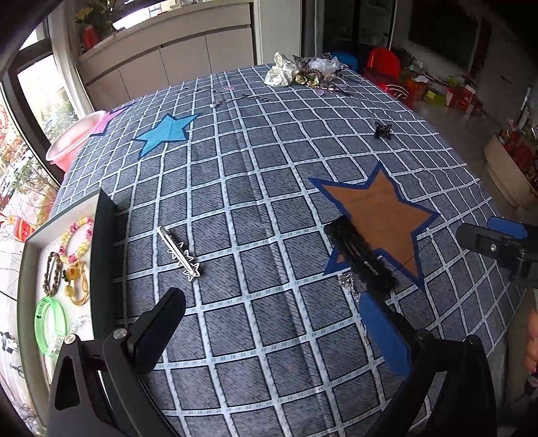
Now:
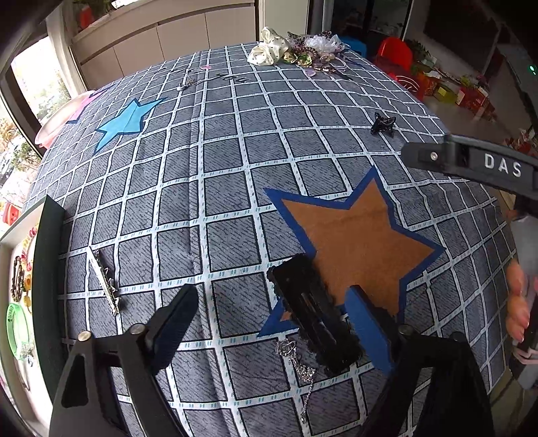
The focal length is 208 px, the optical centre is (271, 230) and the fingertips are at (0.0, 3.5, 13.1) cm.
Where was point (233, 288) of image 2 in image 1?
[300, 243]
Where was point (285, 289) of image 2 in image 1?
[338, 239]
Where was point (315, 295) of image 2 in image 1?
[357, 244]
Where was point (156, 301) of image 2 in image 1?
[235, 261]
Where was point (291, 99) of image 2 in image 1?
[310, 115]
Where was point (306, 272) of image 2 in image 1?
[349, 228]
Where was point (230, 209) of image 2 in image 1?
[286, 192]
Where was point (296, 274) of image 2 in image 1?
[343, 228]
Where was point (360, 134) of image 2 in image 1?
[367, 139]
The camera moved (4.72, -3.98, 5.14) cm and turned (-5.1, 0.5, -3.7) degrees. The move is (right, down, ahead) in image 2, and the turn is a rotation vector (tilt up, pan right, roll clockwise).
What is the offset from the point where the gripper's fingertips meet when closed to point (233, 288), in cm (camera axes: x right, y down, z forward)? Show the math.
Same point in image 1: (300, 243)
Lens distortion: small
With the camera's turn undone = (300, 243) rotated by (5.1, -0.5, 3.7) degrees = (298, 226)
Parallax in x = 298 - 233 = 65 px
Pixels from centre = 298 - 271 = 27 px
Depth = (focal length · move right - pixels from centre · move ahead) / parallax = (208 · 4.72 - 27 · 5.14) / 65 = (981.76 - 138.78) / 65 = 842.98 / 65 = 13.0 cm
Right of the camera ≈ -2.5 cm
Down from the camera ≈ 3.8 cm
From the fingertips = (right, down, depth) - fingertips = (-2.5, 3.8, 13.0) - (0.0, 3.5, 13.1) = (-2.5, 0.3, -0.1) cm
If I closed now, would that point be between the fingertips? maybe
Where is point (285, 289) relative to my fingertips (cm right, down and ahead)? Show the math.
Same point in image 1: (338, 239)
Lens distortion: small
With the camera's turn undone = (338, 239) rotated by (5.1, -0.5, 3.7) degrees = (336, 225)
Parallax in y = 225 - 289 = -64 px
Pixels from centre = 225 - 230 = -5 px
Depth = (focal length · move down - pixels from centre · move ahead) / parallax = (208 · (-3.98) - (-5) · 5.14) / (-64) = (-827.84 - (-25.7)) / (-64) = -802.14 / (-64) = 12.5 cm
Right of the camera ≈ 0.8 cm
Down from the camera ≈ 3.7 cm
From the fingertips = (right, down, depth) - fingertips = (0.8, 3.7, 12.5) - (0.0, 3.5, 13.1) = (0.8, 0.2, -0.6) cm
If I closed now, would that point be between the fingertips? yes
